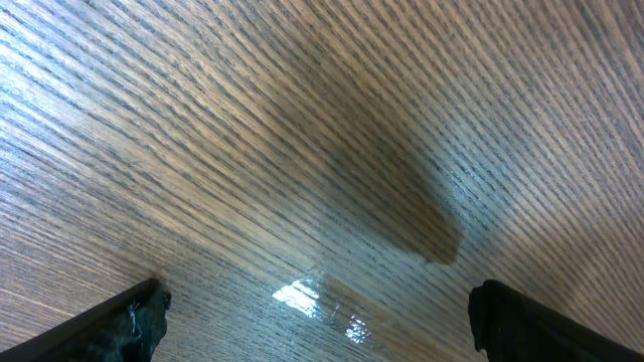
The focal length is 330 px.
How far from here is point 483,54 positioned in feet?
0.246

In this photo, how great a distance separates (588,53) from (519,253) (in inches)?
2.46

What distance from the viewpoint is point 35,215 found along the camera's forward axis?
0.265 ft

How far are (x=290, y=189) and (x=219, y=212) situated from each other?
0.020m

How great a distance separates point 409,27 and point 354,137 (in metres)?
0.027

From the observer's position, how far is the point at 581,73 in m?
0.080

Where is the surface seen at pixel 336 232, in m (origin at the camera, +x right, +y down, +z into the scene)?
(0.004, 0.015, 0.094)

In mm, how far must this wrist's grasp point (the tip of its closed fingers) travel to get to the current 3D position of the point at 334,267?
10

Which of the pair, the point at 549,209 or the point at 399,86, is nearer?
the point at 399,86

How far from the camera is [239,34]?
0.068 m

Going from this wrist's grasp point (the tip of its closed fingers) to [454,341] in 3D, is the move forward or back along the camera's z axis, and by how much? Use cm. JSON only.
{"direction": "forward", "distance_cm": 3.0}

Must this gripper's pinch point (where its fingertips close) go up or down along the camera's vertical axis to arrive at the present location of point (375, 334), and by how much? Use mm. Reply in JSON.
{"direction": "down", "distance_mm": 22}

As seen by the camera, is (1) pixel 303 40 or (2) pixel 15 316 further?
(2) pixel 15 316

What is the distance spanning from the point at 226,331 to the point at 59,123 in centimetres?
7.7

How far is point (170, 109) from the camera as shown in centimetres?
7.3

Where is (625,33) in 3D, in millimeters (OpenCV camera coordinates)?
(71, -35, 77)

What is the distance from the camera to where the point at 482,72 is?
0.077 m

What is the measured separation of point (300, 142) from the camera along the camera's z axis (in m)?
0.080

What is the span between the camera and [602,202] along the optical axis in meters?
0.101

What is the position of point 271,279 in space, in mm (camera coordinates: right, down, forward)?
(-16, 30, 100)

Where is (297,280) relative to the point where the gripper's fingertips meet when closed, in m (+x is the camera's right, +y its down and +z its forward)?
(-0.007, -0.003, 0.006)

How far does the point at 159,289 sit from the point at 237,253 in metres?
0.025

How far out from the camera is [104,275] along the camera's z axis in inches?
3.61

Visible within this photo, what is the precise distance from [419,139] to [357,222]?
2.9cm

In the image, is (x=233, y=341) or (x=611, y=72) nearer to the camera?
(x=611, y=72)
